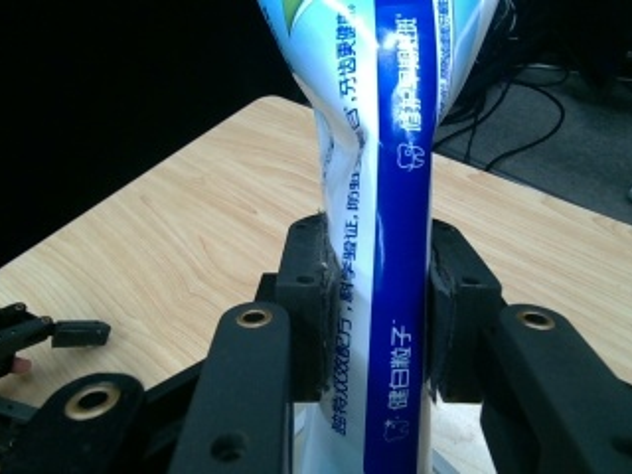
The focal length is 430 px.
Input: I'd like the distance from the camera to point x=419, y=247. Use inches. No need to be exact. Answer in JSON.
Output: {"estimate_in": 3}
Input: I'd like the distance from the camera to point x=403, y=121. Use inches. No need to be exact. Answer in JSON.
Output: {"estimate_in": 3}
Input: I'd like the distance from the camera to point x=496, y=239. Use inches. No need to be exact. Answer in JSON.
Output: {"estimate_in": 15}
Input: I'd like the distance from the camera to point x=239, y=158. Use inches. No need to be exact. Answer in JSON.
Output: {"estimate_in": 20}
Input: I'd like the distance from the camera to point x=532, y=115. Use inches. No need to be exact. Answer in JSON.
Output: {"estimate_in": 61}
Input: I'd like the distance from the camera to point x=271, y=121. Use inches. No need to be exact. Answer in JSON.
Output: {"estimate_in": 22}
